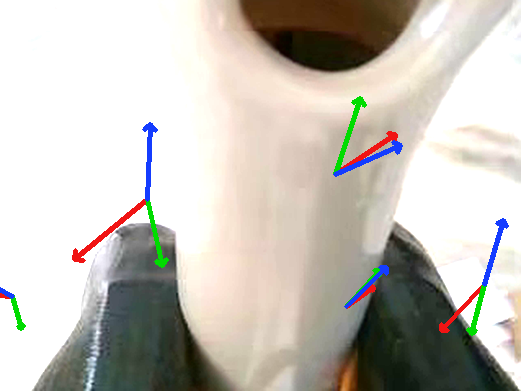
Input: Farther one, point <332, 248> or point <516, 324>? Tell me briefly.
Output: Point <516, 324>, I'd say.
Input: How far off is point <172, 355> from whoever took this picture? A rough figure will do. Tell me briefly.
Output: That's 7 cm.
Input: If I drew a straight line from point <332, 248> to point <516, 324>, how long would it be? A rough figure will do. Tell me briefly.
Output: About 91 cm apart.
